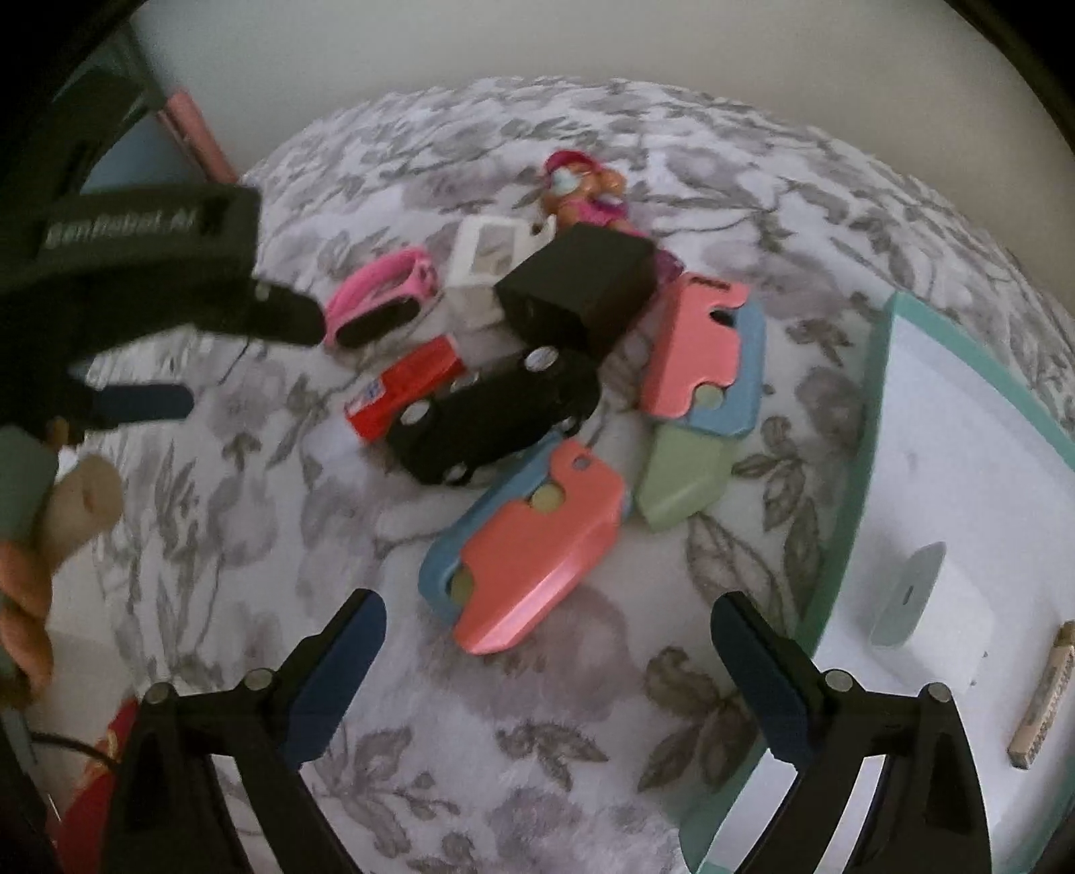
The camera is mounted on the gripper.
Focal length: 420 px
Q: Say the depth of the black toy car @ (502, 408).
a. 13.1 cm
b. 2.1 cm
c. 7.1 cm
d. 3.8 cm
A: a
Q: What's the overall length of the black toy car @ (502, 408)?
a. 13.5 cm
b. 7.2 cm
A: b
